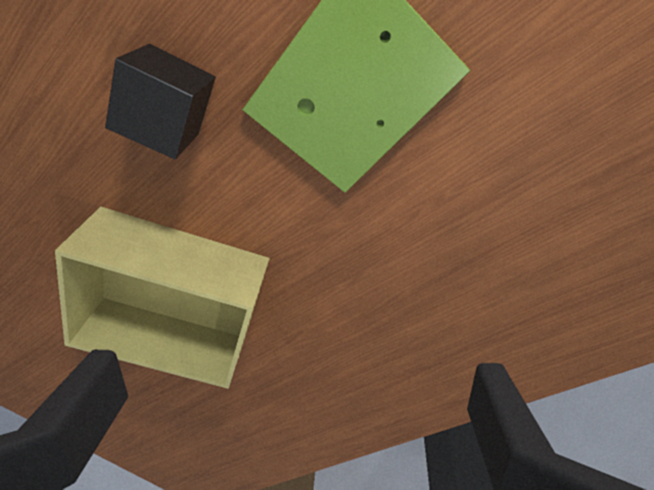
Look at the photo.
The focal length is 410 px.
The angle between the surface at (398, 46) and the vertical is 90°.
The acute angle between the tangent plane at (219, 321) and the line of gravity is 90°.
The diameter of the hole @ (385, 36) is 0.7 cm.
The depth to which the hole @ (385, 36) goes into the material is 0.8 cm.
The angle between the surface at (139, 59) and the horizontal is 90°.
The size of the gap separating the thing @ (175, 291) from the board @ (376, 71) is 9.9 cm.
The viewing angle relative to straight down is 36°.
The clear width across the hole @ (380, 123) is 0.5 cm.
